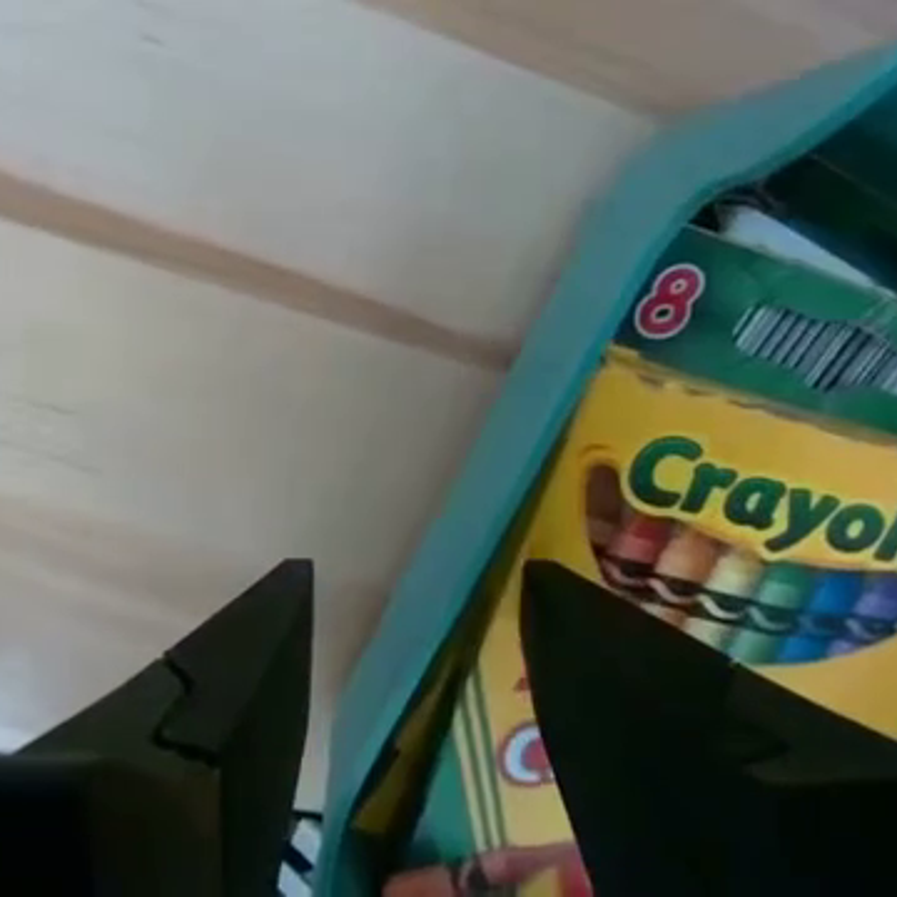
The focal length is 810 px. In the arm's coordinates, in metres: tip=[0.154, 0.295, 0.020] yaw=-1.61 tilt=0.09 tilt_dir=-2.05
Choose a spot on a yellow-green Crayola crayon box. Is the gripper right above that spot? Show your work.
Yellow-green Crayola crayon box: pixel (825, 544)
Going straight down, the gripper lands at: (389, 483)
Offset right in the image ≈ 0.054 m
Offset up in the image ≈ 0.007 m (measured in the arm's xy plane; from this camera angle, the point appears below the landing spot)
Image right, in the arm's axes = (cos(yaw), sin(yaw)) = (cos(-1.61), sin(-1.61)) = (-0.039, -0.999)
Image up, in the arm's axes = (-sin(yaw), cos(yaw)) = (0.999, -0.039)
Move = offset right × image right + offset up × image up = 0.054 × (-0.039, -0.999) + 0.007 × (0.999, -0.039) = (0.005, -0.054) m
New position = tip + move = (0.154, 0.295) + (0.005, -0.054) = (0.159, 0.241) m
Distance to move = √(0.005² + (-0.054)²) = 0.054 m
Lined up (within 0.02 m)? 0.054 ≥ 0.02, so no
